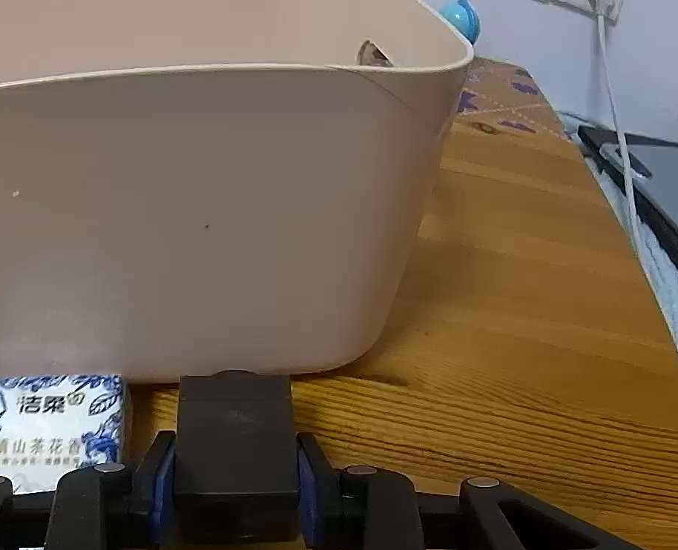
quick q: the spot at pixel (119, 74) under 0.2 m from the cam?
yes
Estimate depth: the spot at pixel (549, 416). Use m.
around 0.202 m
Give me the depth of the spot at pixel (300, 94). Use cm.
around 11.3 cm
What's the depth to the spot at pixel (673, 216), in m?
around 0.438 m
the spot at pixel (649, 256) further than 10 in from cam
yes
